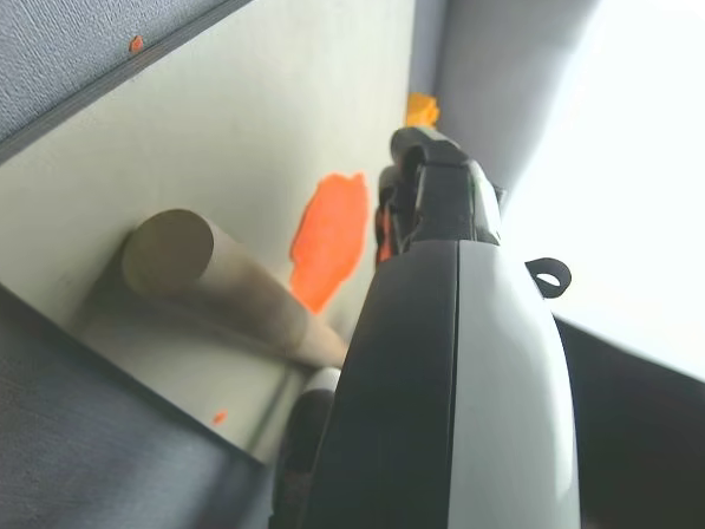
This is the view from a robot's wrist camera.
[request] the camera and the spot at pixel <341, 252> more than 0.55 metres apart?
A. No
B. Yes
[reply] A
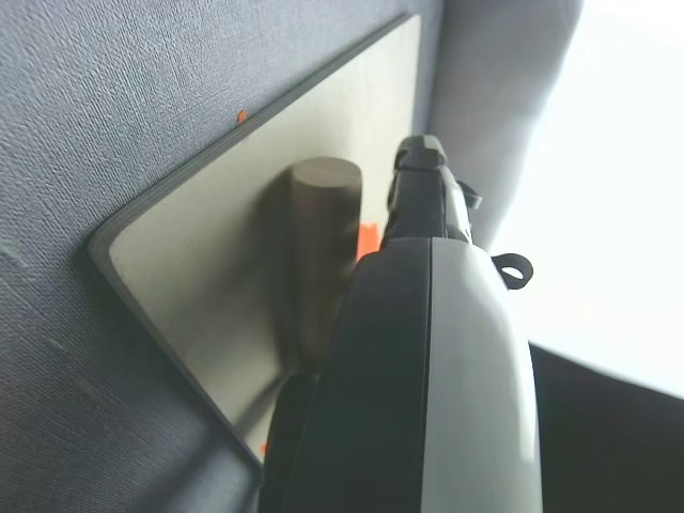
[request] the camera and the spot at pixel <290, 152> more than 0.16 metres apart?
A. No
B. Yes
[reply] A
